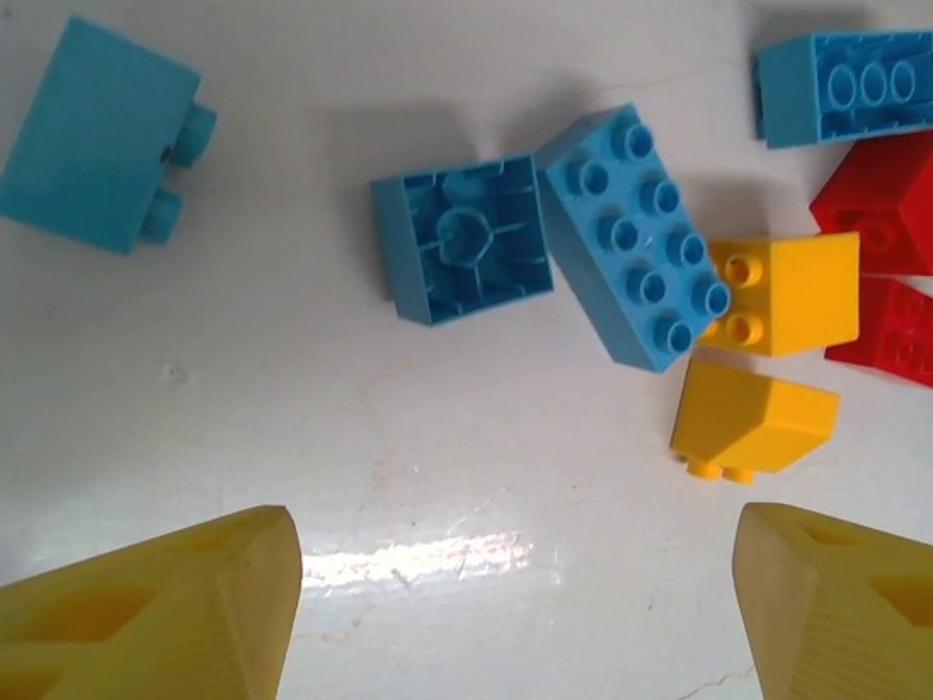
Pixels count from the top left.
To touch the blue lego at (113, 120), would the camera have to travel farther than the yellow brick at (794, 286) is from it?
no
If this photo were printed on thin paper, held up to a light and viewed from the back, on which side would the blue brick at (828, 87) be: right or left?
left
Would it be wrong to say the yellow brick at (794, 286) is in the left half of the picture?
yes
Suppose the blue lego at (113, 120) is dragged straight away from the yellow brick at (794, 286). Which way does it move in the camera's view, right or left?
left
Would light from a torch held at the blue brick at (828, 87) have to travel right or left across the picture to reach the blue lego at (113, 120)?
left
